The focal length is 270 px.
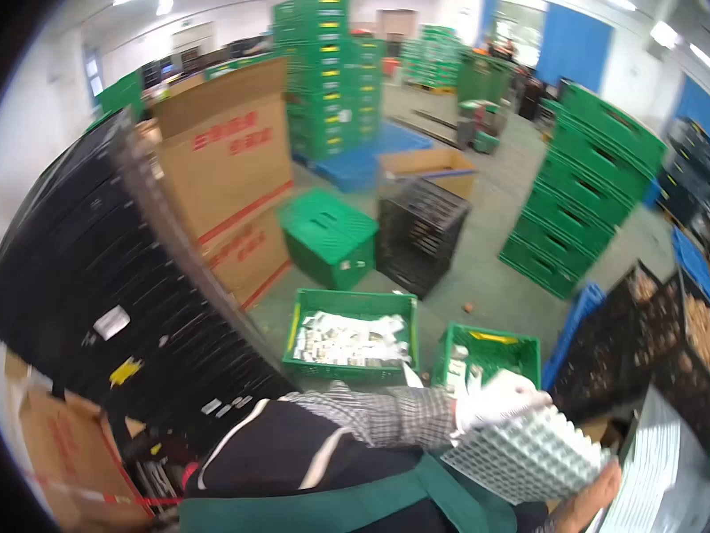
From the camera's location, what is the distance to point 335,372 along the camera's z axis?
1.216 meters

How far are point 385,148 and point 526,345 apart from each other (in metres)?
1.978

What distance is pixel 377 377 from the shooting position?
1184mm

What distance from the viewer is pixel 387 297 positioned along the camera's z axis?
1372mm

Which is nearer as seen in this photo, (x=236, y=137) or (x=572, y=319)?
(x=236, y=137)

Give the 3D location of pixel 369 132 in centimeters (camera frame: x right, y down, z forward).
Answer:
(11.5, -124.8, 231.3)

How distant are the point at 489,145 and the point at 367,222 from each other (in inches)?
64.46

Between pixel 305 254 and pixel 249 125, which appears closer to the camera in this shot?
pixel 249 125

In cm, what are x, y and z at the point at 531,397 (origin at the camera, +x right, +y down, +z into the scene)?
(21.7, 16.6, 25.7)

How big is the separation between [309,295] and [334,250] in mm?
279

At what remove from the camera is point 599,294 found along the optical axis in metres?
1.118

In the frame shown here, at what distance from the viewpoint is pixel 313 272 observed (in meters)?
1.556

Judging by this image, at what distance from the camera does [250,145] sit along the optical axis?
3.041 ft

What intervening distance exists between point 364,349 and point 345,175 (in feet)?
4.528

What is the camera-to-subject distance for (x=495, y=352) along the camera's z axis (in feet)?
3.259

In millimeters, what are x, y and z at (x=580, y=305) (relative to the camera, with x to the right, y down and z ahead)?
(1421, 250, 1270)

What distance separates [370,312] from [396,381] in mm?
430

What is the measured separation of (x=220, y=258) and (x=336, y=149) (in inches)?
60.80

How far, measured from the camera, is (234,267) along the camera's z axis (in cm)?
122.9

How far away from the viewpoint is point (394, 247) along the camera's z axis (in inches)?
59.16
